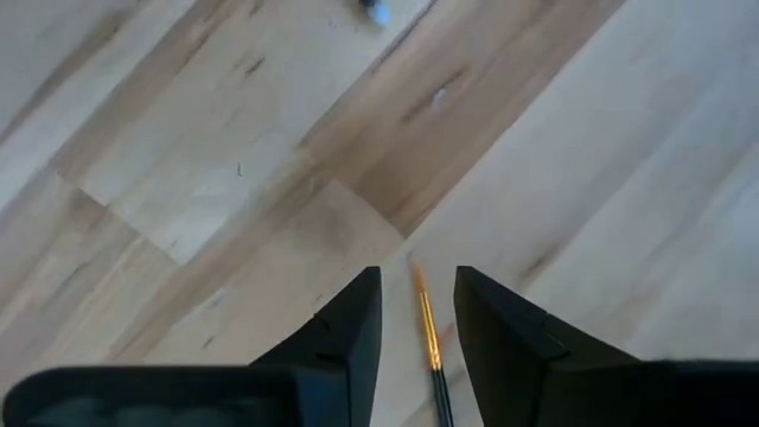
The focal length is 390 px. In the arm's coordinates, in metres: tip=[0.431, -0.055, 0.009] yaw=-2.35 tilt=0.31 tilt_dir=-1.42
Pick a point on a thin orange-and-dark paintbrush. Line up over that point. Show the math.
Thin orange-and-dark paintbrush: at (432, 344)
Spot straight below the gripper: (412, 266)
Error right in the picture ≈ 0.008 m
Error up in the picture ≈ -0.028 m
Picture right, in the arm's axes = (cos(yaw), sin(yaw)) = (cos(-2.35), sin(-2.35)) = (-0.703, -0.711)
Picture up, in the arm's axes = (-sin(yaw), cos(yaw)) = (0.711, -0.703)
Move = error right * picture right + error up * picture up = 0.008 * (-0.703, -0.711) + (-0.028) * (0.711, -0.703) = (-0.026, 0.014) m
Target = tip + move = (0.431, -0.055) + (-0.026, 0.014) = (0.405, -0.041) m
Length of the move = sqrt((-0.026)^2 + 0.014^2) = 0.030 m
Lined up to begin with (within 0.02 m)? 0.030 >= 0.02, so no
